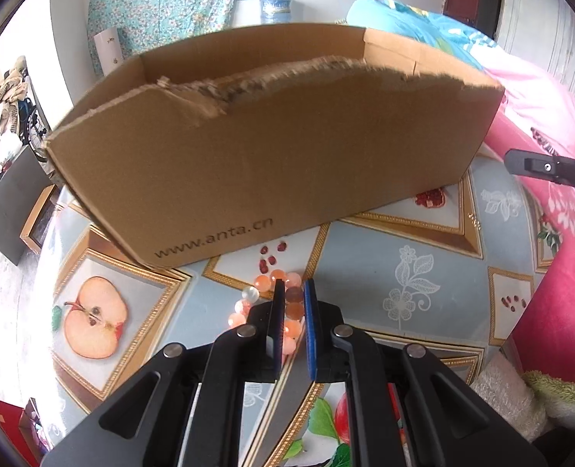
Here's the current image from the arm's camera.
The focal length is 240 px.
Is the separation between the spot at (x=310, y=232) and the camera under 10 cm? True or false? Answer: False
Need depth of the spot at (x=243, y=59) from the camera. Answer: 22.3 cm
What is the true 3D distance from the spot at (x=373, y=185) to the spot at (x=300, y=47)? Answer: 22.2 cm
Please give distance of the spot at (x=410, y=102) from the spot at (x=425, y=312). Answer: 12.6 cm
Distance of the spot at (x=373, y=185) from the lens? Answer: 14.9 cm
